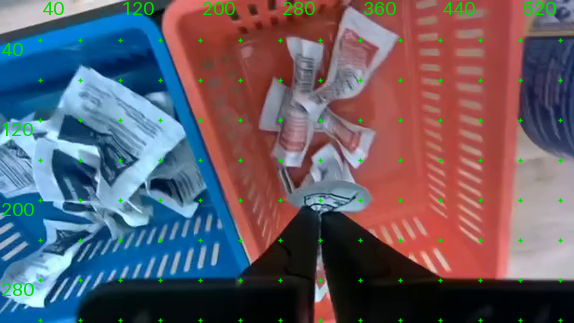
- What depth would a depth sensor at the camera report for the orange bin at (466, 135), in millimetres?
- It's about 129 mm away.
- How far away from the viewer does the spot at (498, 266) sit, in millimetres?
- Roughly 130 mm.
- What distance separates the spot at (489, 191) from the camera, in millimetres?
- About 123 mm.
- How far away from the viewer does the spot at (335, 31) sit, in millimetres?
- Estimated at 137 mm.
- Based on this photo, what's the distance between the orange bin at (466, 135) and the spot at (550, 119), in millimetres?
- Somewhere around 36 mm.
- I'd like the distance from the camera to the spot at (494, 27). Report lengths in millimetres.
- Estimated at 99 mm.
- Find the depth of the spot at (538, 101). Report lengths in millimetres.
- The spot at (538, 101) sits about 128 mm away.
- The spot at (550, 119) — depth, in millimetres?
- I'd estimate 126 mm.
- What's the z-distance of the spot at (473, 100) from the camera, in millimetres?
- 119 mm or so.
